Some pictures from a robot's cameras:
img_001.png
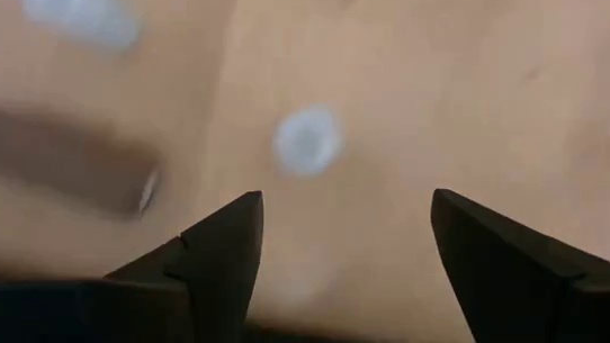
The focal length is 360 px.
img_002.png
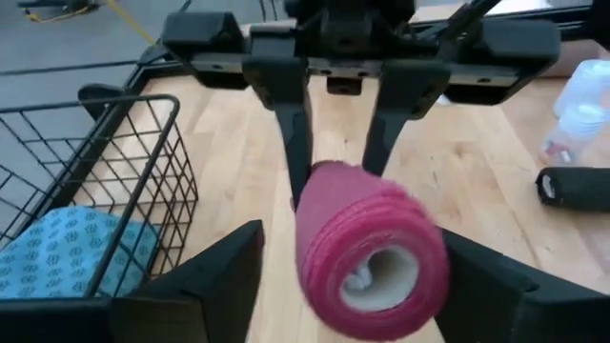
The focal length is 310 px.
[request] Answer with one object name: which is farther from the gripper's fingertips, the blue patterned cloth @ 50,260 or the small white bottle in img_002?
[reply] the small white bottle
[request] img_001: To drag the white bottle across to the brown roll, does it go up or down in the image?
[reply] down
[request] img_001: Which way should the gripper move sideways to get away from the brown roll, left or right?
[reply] right
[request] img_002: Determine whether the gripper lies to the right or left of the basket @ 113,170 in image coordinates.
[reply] right
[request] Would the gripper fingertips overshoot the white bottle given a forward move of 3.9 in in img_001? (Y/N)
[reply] N
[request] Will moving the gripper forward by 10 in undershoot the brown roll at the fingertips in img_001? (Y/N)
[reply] N
